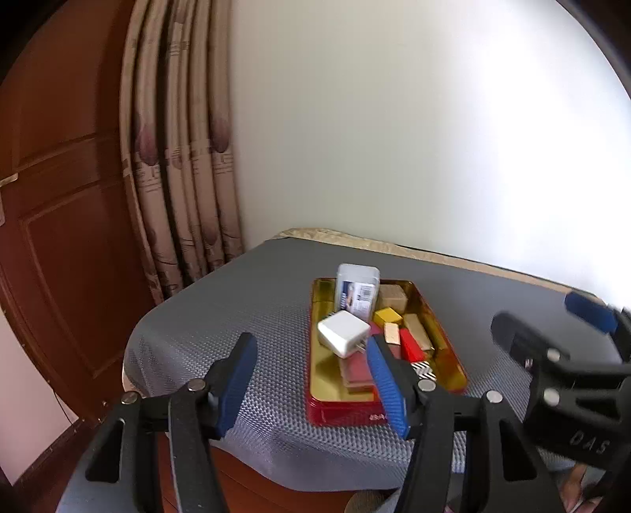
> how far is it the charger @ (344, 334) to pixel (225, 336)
7.3 inches.
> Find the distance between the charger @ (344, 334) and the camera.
10.8 inches.
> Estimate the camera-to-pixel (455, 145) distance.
19.7 inches.
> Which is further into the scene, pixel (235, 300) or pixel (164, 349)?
Pixel (235, 300).
